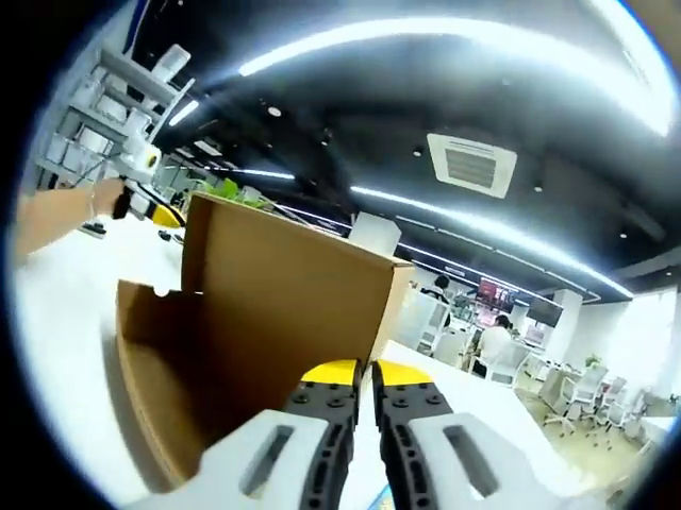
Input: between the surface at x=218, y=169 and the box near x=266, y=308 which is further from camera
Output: The surface at x=218, y=169, I'd say.
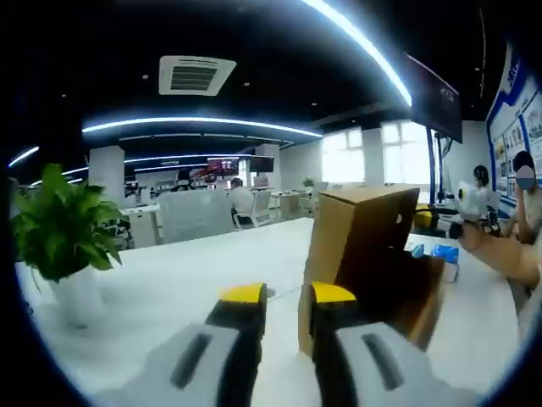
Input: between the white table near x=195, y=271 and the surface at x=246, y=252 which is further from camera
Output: The surface at x=246, y=252, I'd say.
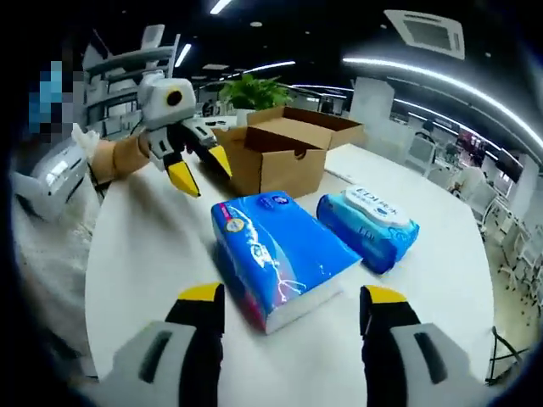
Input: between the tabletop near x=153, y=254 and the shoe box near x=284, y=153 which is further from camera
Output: The shoe box, I'd say.
